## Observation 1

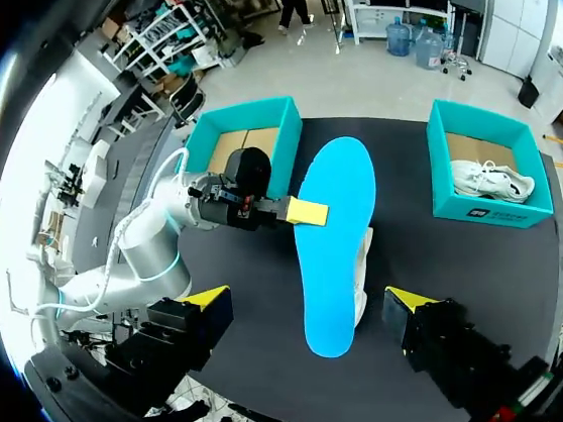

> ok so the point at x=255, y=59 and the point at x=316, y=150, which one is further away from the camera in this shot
The point at x=255, y=59.
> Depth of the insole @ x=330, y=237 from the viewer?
Approximately 21.5 centimeters.
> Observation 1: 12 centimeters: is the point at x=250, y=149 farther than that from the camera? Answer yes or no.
Yes.
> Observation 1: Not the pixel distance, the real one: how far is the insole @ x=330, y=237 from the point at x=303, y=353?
Approximately 41.5 centimeters.
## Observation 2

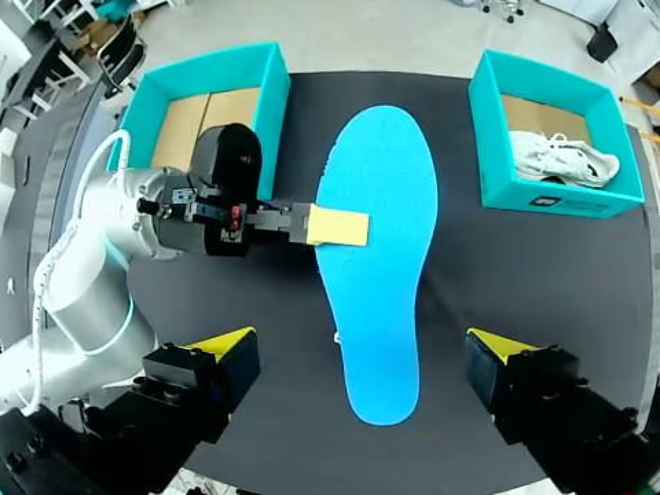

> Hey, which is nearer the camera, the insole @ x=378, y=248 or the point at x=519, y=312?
The insole @ x=378, y=248.
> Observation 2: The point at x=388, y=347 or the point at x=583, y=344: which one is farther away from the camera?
The point at x=583, y=344.
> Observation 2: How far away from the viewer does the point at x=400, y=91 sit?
Approximately 55.8 centimeters.
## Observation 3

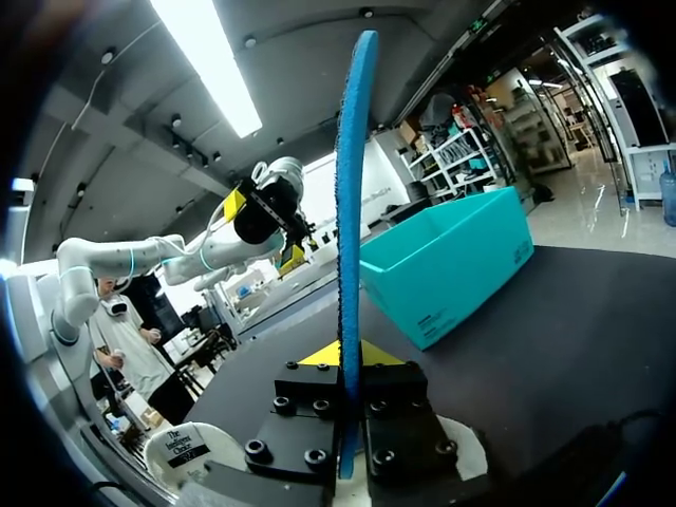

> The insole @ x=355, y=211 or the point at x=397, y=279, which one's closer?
The insole @ x=355, y=211.
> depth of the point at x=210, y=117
Approximately 221.4 centimeters.
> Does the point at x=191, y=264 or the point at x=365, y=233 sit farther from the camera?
The point at x=365, y=233.
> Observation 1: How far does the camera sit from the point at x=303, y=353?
Approximately 45.4 centimeters.
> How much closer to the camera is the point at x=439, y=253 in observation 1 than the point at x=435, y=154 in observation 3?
304.0 centimeters.
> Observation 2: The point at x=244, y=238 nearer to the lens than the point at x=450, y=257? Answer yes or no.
Yes.
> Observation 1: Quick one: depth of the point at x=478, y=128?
Approximately 39.8 centimeters.
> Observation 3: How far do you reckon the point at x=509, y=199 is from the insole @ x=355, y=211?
Approximately 36.9 centimeters.
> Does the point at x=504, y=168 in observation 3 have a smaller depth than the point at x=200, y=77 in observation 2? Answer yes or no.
No.
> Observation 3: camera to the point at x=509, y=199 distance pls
Approximately 30.5 centimeters.
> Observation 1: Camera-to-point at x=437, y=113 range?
Approximately 39.3 centimeters.
